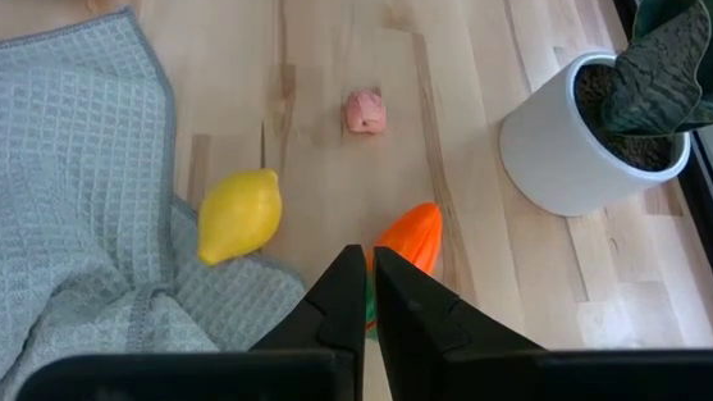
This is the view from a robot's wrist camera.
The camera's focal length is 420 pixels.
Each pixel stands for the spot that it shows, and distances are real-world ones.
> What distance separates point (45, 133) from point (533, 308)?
approx. 31.2 cm
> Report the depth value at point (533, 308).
approx. 28.7 cm
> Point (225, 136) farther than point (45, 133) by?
approx. 5.6 cm
